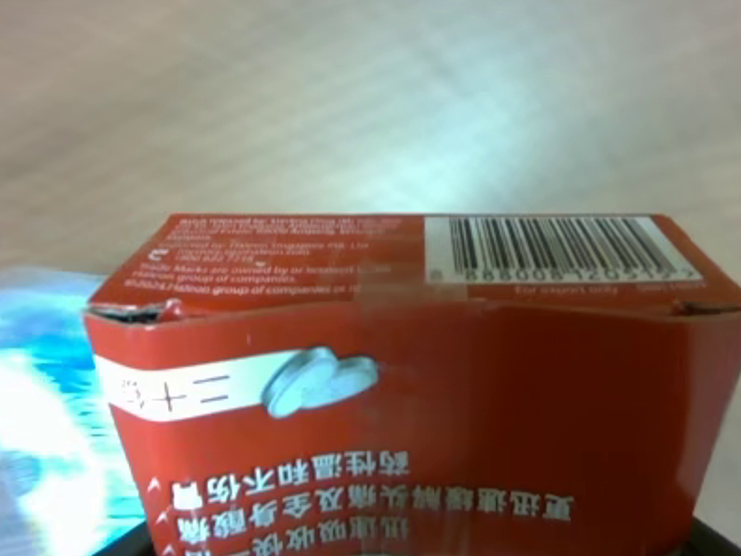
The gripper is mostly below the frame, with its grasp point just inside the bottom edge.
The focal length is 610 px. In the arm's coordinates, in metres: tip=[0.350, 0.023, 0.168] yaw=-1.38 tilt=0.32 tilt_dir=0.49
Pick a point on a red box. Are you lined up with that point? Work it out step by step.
Red box: pixel (418, 392)
Where the gripper would land: (414, 529)
Error right in the image ≈ 0.004 m
Error up in the image ≈ 0.029 m
Image right, in the arm's axes = (cos(yaw), sin(yaw)) = (cos(-1.38), sin(-1.38)) = (0.190, -0.982)
Image up, in the arm's axes = (-sin(yaw), cos(yaw)) = (0.982, 0.190)
Move = error right × image right + error up × image up = 0.004 × (0.190, -0.982) + 0.029 × (0.982, 0.190) = (0.029, 0.002) m
Goal = tip + move = (0.350, 0.023) + (0.029, 0.002) = (0.379, 0.025) m
Length of the move = √(0.029² + 0.002²) = 0.029 m
Lined up (within 0.02 m)? 0.029 ≥ 0.02, so no
